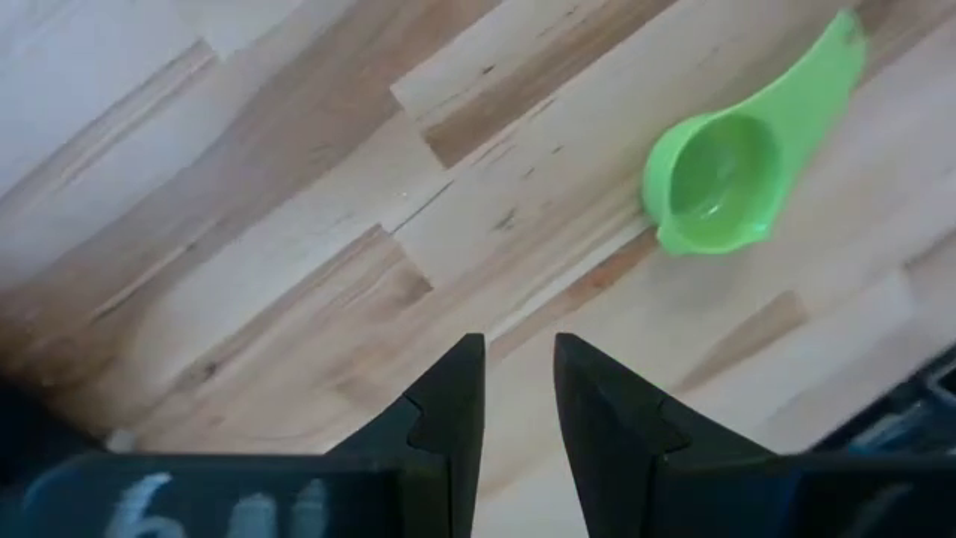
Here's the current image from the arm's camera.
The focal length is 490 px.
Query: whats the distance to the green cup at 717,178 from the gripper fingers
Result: 19.2 centimeters.
